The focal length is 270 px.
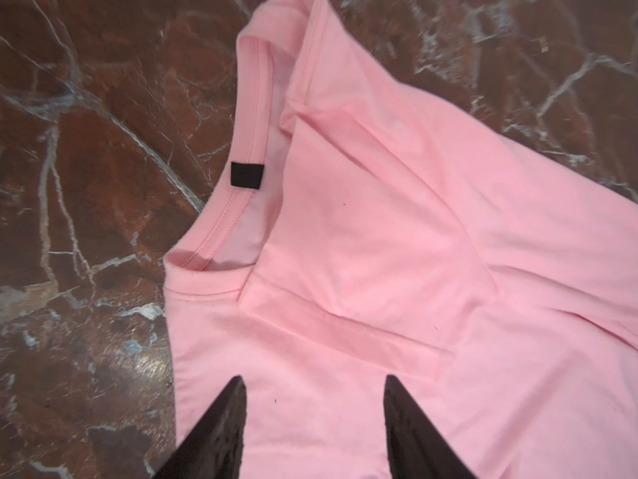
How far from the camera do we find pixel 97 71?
0.534ft

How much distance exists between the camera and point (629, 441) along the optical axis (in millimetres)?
269

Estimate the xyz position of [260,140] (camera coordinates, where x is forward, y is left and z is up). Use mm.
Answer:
(184, 41, 64)

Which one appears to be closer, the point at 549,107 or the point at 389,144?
the point at 389,144

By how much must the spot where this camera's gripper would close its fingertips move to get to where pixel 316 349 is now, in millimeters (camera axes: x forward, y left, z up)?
(102, 0, -25)

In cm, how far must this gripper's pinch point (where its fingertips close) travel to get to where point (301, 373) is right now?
10.8

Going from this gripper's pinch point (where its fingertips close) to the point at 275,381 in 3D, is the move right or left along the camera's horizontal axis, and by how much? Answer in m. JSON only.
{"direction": "left", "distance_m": 0.028}

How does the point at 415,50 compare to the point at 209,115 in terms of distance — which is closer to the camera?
the point at 209,115

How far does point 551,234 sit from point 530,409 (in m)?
0.145

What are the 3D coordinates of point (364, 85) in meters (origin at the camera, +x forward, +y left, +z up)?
(0.182, -0.031, 0.098)

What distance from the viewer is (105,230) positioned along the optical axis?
0.166 metres

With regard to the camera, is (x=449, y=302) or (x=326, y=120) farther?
(x=449, y=302)

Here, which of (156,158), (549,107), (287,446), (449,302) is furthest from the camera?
(549,107)

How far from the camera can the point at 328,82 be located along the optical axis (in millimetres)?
177

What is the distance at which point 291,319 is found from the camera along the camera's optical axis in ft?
0.629

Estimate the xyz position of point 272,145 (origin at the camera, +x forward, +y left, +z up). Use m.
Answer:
(0.187, 0.033, 0.062)

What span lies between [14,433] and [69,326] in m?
0.066

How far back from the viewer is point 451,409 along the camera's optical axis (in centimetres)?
22.3

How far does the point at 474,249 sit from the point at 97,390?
11.20 inches

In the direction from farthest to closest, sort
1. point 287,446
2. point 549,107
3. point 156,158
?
point 549,107 > point 287,446 > point 156,158

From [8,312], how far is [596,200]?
1.488ft

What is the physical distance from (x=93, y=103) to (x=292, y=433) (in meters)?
0.244

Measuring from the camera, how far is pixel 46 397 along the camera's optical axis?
16.1 centimetres

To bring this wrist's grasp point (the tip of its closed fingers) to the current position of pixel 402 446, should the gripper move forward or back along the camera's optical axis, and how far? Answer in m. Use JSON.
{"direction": "back", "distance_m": 0.020}

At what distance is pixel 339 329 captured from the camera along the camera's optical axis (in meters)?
0.200

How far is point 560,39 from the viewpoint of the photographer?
9.46 inches

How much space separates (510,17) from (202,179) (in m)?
0.281
